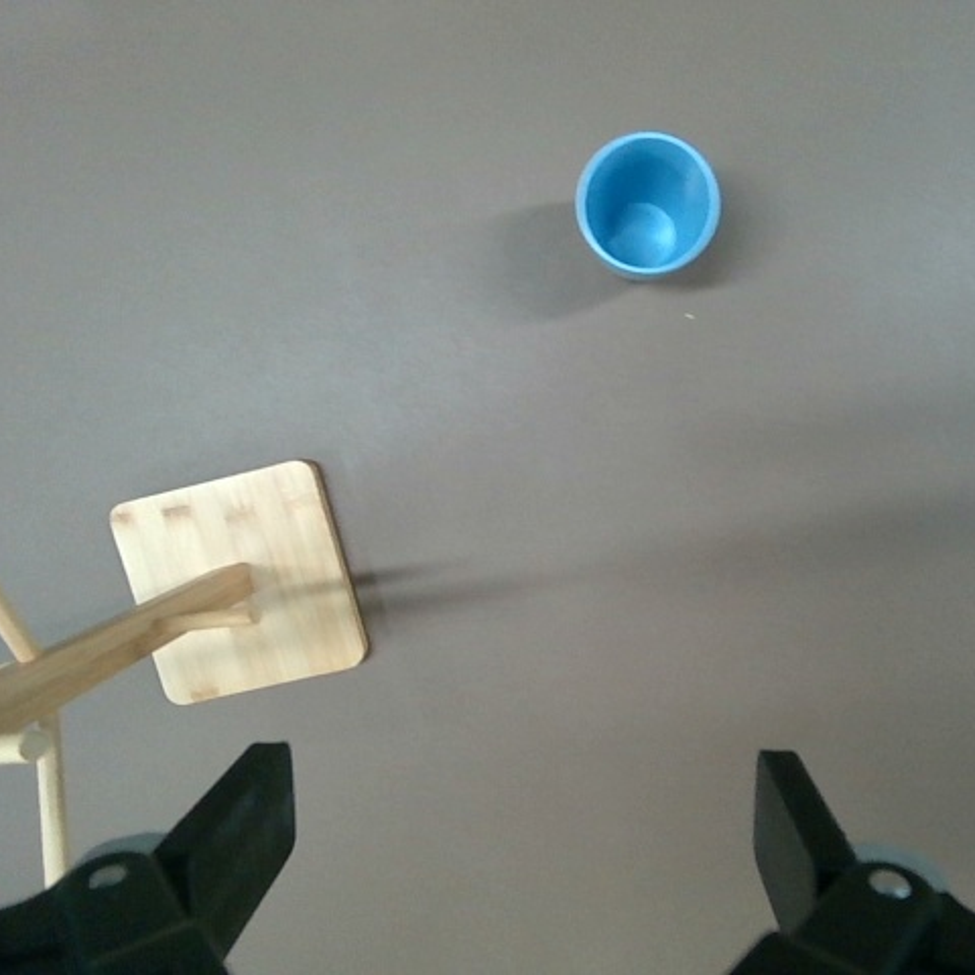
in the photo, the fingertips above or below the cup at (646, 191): Below
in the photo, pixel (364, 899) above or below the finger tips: Below
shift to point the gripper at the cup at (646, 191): Right 5.7 centimetres, up 23.1 centimetres
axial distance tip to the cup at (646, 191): 37.7 centimetres
